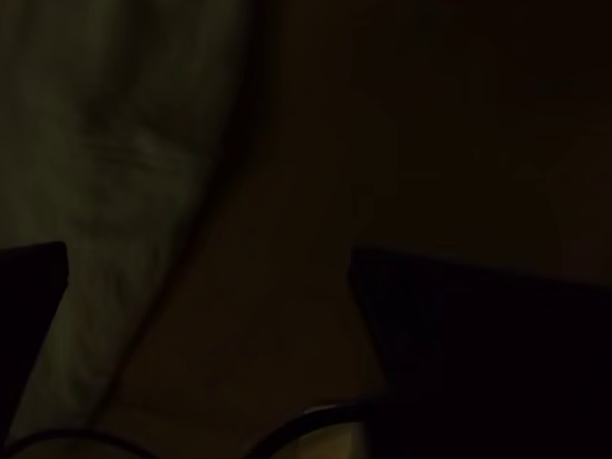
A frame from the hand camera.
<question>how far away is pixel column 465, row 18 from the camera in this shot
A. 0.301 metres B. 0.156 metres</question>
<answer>B.</answer>
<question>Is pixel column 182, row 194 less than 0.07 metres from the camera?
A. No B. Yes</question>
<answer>A.</answer>
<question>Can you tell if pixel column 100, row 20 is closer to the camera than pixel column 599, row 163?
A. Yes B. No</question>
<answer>A.</answer>
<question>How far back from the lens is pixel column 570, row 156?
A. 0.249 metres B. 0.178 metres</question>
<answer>B.</answer>
